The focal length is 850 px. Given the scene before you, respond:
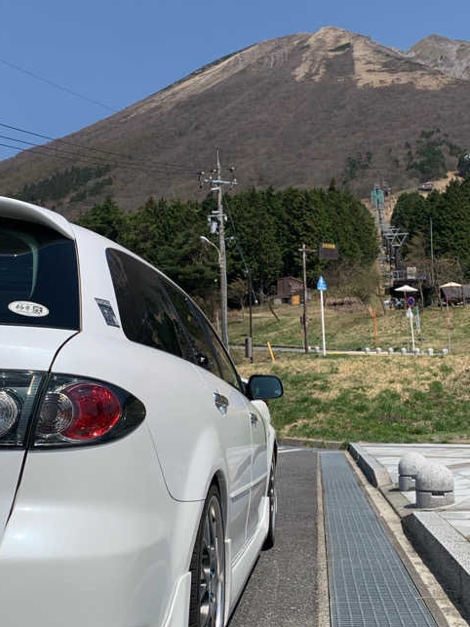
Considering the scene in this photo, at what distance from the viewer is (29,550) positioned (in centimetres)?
219

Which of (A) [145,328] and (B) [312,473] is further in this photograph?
(B) [312,473]

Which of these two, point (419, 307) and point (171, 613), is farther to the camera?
point (419, 307)

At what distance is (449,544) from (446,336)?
47067 mm

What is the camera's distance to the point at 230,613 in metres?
3.71

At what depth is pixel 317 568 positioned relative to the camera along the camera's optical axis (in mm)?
5847

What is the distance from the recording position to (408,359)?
34232 millimetres

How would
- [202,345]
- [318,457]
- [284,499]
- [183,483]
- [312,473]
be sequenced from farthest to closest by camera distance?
[318,457], [312,473], [284,499], [202,345], [183,483]

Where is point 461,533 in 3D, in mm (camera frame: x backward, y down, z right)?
(-6096, 1565, 1612)

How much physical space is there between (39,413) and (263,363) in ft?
134

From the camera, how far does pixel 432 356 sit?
1357 inches

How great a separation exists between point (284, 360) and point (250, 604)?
3681 cm

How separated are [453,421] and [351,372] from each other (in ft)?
28.0

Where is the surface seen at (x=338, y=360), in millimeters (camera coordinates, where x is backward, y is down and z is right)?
(-35796, 1961, 4360)

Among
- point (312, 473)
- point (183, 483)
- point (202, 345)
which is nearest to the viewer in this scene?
point (183, 483)

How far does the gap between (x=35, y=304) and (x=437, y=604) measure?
3.25 m

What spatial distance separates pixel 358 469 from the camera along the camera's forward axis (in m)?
13.5

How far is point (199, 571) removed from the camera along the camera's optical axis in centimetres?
292

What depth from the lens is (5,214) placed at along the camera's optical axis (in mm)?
2903

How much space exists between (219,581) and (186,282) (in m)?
73.7

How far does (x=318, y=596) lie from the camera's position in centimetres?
507

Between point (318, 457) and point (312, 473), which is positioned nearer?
point (312, 473)

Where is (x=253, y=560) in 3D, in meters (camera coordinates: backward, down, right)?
(-4.63, 1.32, 0.10)
